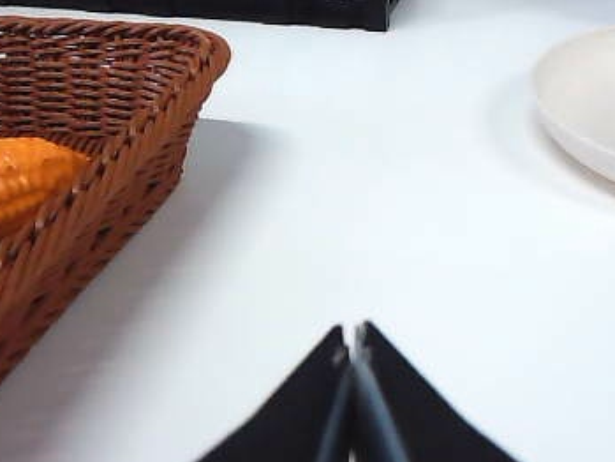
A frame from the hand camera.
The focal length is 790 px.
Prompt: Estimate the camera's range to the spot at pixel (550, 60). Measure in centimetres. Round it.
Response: 44 centimetres

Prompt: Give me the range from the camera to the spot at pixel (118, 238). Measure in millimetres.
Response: 339 millimetres

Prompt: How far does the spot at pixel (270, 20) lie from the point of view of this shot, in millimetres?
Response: 592 millimetres

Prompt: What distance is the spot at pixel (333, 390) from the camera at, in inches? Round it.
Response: 4 inches

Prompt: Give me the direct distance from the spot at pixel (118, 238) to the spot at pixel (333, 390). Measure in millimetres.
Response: 249 millimetres

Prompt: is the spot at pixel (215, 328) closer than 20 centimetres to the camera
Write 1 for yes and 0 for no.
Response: 0

